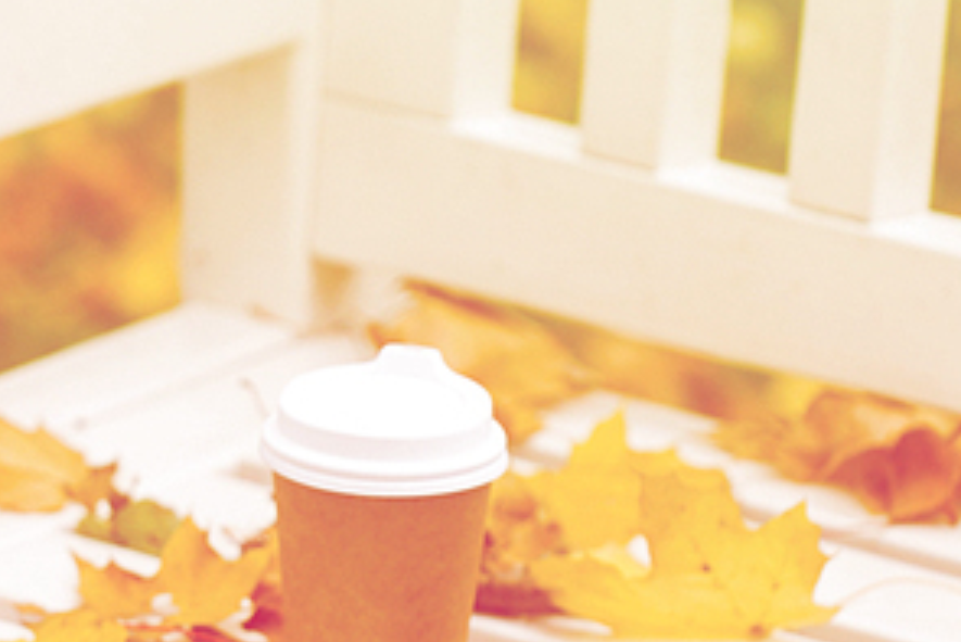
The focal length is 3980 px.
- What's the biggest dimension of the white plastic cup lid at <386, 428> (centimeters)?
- approx. 7.6 cm
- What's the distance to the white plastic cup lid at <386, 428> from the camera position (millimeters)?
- approx. 1277 mm
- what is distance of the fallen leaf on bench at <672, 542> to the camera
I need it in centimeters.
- approx. 142.2 cm
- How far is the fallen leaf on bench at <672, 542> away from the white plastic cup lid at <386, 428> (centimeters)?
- approx. 18.0 cm
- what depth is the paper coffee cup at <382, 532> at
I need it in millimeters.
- approx. 1283 mm
